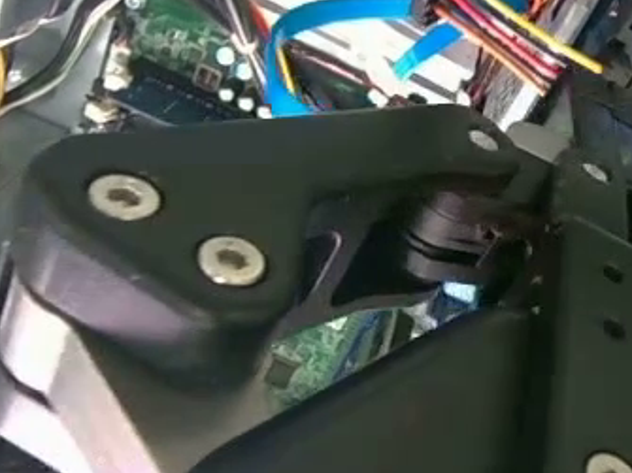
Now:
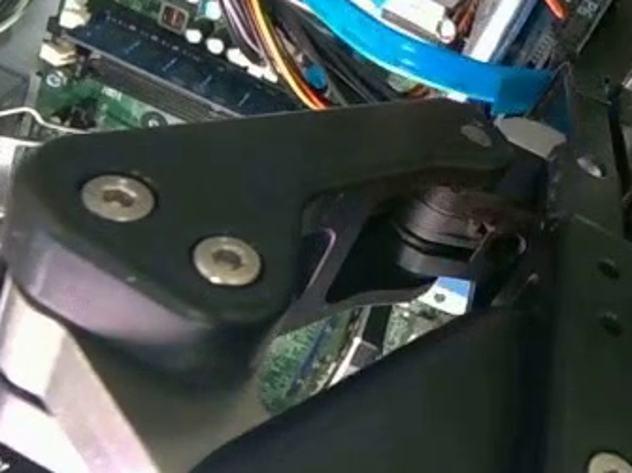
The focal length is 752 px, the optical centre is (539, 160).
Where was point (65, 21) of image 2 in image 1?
[108, 84]
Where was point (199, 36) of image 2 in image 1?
[231, 95]
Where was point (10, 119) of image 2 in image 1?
hidden
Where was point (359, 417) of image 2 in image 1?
on the gripper
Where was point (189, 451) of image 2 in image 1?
on the gripper
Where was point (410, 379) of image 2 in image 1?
on the gripper
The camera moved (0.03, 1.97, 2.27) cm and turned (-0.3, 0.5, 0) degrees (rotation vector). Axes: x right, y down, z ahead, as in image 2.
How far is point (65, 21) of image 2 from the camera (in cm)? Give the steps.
Match in image 1: (108, 84)
Lens distortion: too large to triangulate
Depth by eye ≈ 28.5 cm
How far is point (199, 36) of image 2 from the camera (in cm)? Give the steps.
Match in image 1: (231, 95)
Lens distortion: small
Corrected for the turn = (231, 95) rotated by (0.3, -0.5, 0) degrees = (223, 91)
Parallax in y = 91 - 36 = 55 px
Pixels from centre = 91 - 160 = -69 px
Depth = (focal length × move down - pixels from centre × move ahead) / parallax = (752 × 1.97 - (-69) × 2.27) / 55 = (1481.44 - (-156.63)) / 55 = 1638.07 / 55 = 29.8 cm
